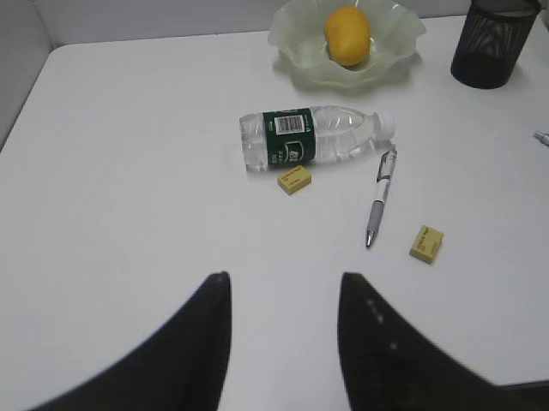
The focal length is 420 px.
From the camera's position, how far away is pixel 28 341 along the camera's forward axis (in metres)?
0.364

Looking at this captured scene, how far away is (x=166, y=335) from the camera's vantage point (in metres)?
0.084

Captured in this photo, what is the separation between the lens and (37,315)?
379 millimetres

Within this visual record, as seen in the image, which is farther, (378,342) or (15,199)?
(15,199)

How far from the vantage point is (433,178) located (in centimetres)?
46.4

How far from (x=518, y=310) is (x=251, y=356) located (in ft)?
0.751

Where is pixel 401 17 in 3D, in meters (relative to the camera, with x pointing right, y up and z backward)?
(0.178, 0.242, -0.597)

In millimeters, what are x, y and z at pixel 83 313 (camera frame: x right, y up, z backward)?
(-170, -110, -379)

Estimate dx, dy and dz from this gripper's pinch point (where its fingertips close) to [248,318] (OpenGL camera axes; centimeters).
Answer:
(-2.6, -7.7, -24.8)

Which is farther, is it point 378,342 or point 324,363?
point 324,363

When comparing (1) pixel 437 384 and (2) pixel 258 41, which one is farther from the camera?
(2) pixel 258 41

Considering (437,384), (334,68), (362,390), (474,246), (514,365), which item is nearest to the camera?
(437,384)

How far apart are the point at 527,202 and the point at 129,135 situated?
462 mm

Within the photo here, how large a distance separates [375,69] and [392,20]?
114 mm

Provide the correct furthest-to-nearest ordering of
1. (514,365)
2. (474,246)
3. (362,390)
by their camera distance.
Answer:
1. (474,246)
2. (514,365)
3. (362,390)

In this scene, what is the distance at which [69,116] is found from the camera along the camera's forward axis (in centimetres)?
56.7

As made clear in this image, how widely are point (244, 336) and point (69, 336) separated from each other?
150mm

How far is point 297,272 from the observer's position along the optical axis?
395 mm

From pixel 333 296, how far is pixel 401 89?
326 millimetres

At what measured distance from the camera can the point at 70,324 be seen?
1.221ft

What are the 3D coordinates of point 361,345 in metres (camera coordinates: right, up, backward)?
(0.019, -0.034, -0.093)

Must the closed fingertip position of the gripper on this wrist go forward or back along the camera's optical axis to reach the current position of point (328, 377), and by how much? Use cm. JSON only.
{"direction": "forward", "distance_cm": 21.3}

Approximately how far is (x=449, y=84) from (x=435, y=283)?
31.3 cm

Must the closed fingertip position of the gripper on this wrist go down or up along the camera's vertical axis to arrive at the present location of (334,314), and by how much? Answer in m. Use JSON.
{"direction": "down", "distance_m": 0.073}

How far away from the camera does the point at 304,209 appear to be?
0.445 metres

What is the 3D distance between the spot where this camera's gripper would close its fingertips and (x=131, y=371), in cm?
5.5

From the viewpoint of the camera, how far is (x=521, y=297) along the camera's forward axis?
369mm
